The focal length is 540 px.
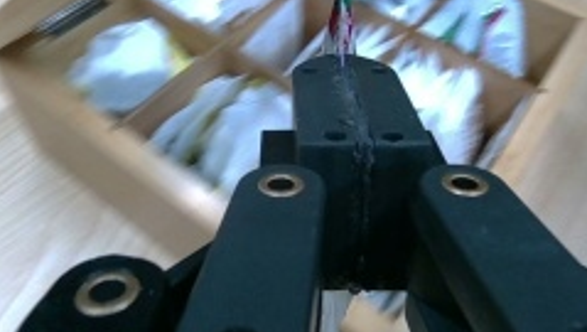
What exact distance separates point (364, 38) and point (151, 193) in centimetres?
13.4

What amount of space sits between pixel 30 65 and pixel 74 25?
3.4 cm

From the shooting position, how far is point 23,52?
25.2 cm

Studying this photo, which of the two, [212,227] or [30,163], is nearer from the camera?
[212,227]

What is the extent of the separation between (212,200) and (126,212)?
0.082 m

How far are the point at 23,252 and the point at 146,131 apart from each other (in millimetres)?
97

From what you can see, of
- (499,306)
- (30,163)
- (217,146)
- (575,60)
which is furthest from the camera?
(30,163)

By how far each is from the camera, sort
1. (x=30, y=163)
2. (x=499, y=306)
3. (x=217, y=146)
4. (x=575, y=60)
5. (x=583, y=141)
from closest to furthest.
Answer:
1. (x=499, y=306)
2. (x=217, y=146)
3. (x=575, y=60)
4. (x=30, y=163)
5. (x=583, y=141)

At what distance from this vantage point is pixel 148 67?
0.872 ft

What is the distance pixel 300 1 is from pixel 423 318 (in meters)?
0.240

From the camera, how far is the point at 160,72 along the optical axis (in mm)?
264

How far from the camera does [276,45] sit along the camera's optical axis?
0.954 ft

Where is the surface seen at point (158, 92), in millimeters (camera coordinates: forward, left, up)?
(244, 62, 34)

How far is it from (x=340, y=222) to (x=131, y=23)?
0.757 ft

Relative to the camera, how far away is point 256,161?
0.770 ft

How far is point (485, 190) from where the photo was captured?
79mm

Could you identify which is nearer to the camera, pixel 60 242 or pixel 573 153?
pixel 60 242

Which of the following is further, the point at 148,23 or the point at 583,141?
the point at 583,141

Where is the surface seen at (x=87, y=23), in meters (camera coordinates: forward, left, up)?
(0.272, 0.107, 0.074)

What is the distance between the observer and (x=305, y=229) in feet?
0.229

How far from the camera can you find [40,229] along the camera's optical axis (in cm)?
28.0

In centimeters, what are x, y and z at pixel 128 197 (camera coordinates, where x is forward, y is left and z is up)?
(24.8, 7.6, -1.4)

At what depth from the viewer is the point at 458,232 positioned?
0.223 ft
